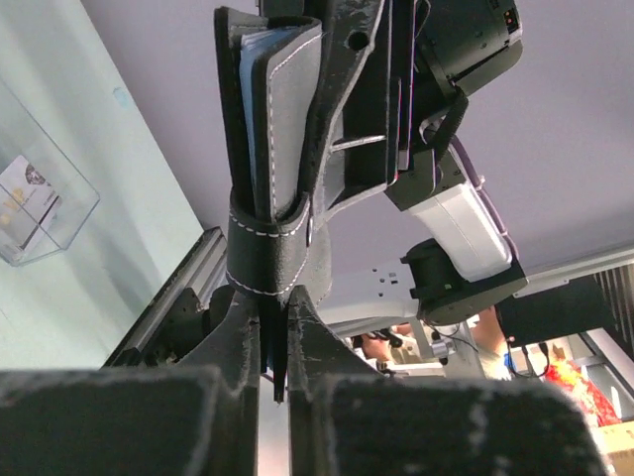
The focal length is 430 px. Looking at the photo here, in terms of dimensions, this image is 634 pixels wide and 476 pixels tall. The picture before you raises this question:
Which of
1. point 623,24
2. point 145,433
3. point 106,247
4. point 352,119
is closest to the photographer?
point 145,433

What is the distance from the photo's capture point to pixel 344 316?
1.702 ft

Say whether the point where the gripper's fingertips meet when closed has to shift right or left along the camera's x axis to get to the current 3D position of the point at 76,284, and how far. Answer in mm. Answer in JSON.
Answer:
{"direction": "left", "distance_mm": 256}

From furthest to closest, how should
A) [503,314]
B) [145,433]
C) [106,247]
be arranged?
[503,314] > [106,247] > [145,433]

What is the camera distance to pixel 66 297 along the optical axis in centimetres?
43.6

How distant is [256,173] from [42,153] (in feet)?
1.568

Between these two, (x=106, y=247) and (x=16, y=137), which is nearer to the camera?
(x=16, y=137)

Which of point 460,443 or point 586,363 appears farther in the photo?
point 586,363

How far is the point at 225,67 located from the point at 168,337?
1.730 ft

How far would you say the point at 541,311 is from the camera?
980mm

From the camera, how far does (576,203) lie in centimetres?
79.0

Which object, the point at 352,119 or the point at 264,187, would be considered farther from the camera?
the point at 352,119

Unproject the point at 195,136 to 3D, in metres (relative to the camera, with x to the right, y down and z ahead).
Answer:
(-0.223, -0.186, 0.764)

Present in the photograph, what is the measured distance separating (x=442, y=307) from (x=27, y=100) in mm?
536

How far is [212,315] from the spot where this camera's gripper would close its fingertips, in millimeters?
423

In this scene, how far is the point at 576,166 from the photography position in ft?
2.487

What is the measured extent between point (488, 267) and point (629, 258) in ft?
1.666

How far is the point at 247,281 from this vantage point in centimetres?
11.8

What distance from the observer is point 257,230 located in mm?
110

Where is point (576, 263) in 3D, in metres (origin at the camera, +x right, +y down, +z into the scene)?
(0.479, 0.047, 0.830)

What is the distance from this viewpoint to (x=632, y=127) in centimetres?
72.6

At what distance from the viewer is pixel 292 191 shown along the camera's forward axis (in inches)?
4.68

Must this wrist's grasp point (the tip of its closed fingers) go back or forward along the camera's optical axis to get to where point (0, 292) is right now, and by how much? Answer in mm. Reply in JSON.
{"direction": "forward", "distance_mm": 217}

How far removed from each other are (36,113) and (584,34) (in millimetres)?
768

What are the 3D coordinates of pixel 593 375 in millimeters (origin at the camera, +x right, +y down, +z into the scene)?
(2538, 1265, 4117)

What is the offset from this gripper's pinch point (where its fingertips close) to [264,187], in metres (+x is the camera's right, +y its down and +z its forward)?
(0.001, -0.032, -0.042)

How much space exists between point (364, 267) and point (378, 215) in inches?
4.56
